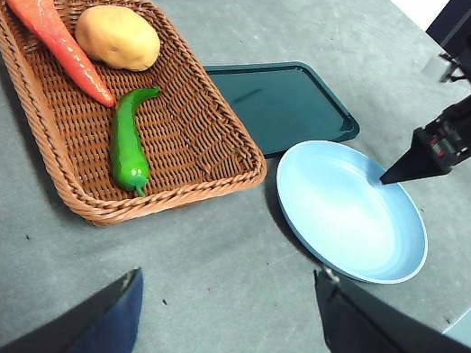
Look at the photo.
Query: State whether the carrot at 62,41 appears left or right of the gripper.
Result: left
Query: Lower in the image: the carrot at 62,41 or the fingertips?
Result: the fingertips
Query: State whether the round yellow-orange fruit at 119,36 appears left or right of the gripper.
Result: left
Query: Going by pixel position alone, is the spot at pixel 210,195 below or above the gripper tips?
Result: above
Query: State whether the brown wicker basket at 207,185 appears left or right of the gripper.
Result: left
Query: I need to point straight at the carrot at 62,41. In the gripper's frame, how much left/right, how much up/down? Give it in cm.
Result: left 16.5 cm and up 7.4 cm
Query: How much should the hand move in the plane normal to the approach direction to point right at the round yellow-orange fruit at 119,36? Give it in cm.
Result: left 11.8 cm and up 8.0 cm
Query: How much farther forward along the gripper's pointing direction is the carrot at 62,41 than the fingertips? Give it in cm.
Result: 31.6 cm
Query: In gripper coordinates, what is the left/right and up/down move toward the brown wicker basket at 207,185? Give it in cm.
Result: left 2.0 cm and down 4.1 cm
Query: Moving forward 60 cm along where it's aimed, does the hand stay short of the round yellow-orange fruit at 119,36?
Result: nope
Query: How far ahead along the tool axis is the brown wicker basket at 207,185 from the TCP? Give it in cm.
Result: 21.8 cm
